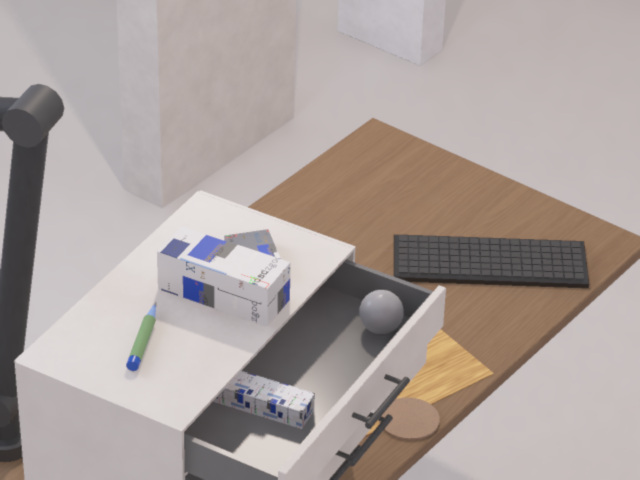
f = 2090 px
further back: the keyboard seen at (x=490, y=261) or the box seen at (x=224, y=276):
the keyboard
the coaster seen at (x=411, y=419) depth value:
11.5 feet
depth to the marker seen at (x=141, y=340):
9.8 feet
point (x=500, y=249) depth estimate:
12.8 feet
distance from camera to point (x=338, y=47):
20.1 feet
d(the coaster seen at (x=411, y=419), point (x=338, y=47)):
9.1 feet
